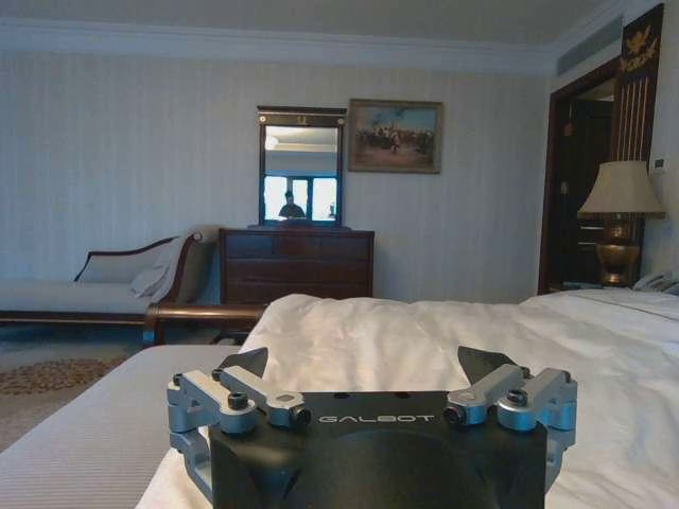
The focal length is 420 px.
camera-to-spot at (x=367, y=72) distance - 3.53m
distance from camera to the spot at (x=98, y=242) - 3.51m
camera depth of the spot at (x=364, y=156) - 3.58m
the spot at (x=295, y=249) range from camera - 3.14m
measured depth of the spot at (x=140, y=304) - 2.85m
